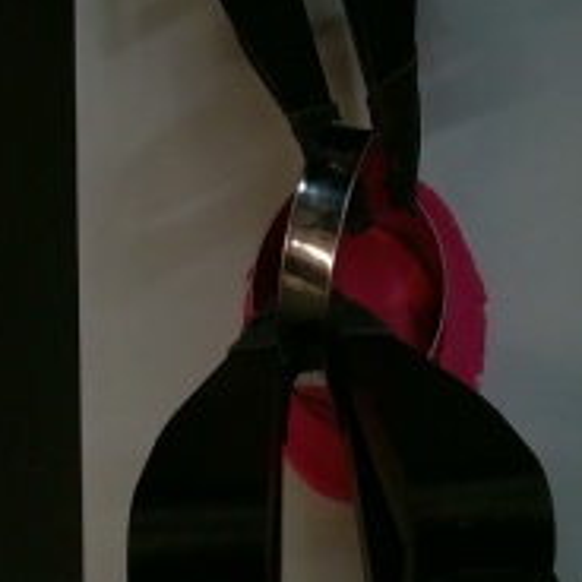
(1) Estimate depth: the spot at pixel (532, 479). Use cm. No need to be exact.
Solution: Estimated at 7 centimetres.
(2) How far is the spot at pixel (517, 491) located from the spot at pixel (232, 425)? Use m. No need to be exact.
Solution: Best guess: 0.05 metres.
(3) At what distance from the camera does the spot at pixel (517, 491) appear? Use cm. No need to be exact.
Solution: About 7 centimetres from the camera.
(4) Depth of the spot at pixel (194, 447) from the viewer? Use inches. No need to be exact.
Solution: 3 inches from the camera.
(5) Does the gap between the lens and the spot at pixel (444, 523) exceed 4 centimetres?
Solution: Yep.
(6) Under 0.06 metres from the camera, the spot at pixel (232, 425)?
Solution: Nope.
